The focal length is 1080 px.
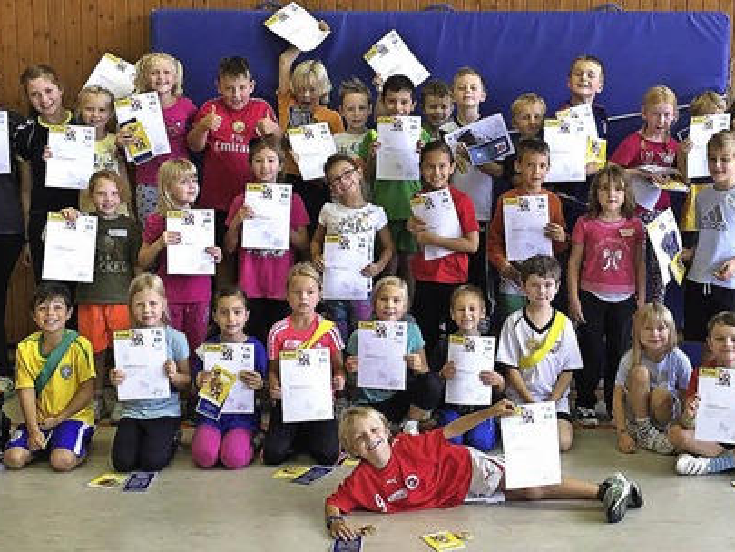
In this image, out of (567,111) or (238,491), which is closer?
(238,491)

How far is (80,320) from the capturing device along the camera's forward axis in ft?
17.1

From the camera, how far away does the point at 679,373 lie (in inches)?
181

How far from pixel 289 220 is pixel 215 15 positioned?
1487 mm

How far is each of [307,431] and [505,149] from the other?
5.49 feet

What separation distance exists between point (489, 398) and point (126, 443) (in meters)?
1.52

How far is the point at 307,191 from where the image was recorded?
545 centimetres

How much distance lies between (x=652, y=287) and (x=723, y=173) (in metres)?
0.66

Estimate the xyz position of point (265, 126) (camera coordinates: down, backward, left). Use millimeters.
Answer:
(-730, -5291, 493)

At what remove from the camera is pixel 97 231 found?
5135mm

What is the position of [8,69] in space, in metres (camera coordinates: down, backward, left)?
(-1.19, -6.35, 2.06)

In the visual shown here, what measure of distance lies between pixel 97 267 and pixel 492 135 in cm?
198

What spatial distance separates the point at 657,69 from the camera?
577 centimetres

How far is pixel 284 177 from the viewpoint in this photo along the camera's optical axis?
5.45 meters

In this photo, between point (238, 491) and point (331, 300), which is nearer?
point (238, 491)

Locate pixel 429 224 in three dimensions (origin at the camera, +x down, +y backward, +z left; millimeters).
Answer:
(-241, -5008, -288)

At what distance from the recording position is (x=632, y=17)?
579cm

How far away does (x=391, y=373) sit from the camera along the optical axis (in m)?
4.60

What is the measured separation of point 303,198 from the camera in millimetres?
5467

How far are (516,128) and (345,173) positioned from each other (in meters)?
1.03
